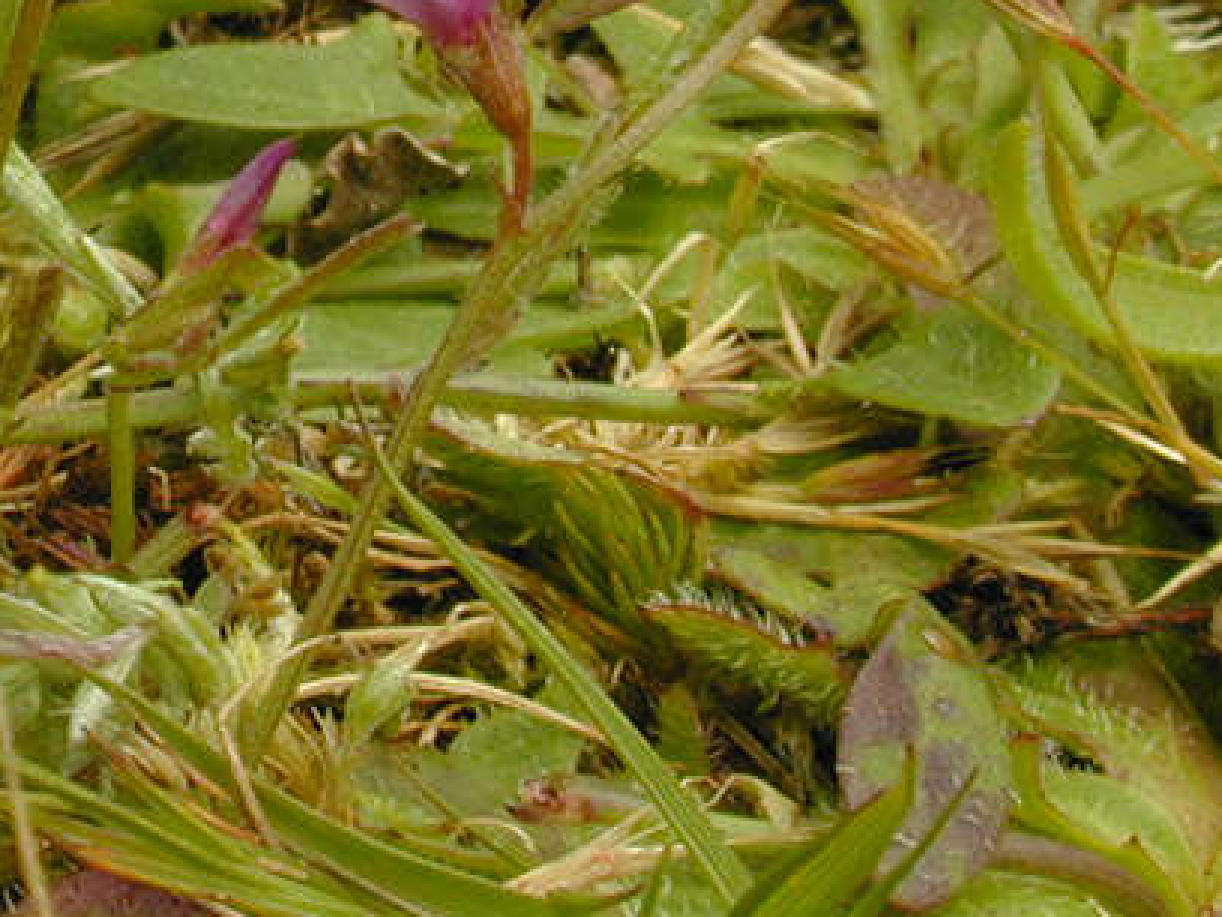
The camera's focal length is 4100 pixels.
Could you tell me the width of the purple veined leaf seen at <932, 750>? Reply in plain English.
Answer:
I'd say 0.6 centimetres.
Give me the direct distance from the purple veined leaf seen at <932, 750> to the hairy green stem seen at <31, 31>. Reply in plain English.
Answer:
Approximately 4.2 centimetres.
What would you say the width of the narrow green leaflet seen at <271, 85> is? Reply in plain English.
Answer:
About 0.3 centimetres.
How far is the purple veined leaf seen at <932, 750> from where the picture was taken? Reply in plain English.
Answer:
Estimated at 14.4 centimetres.
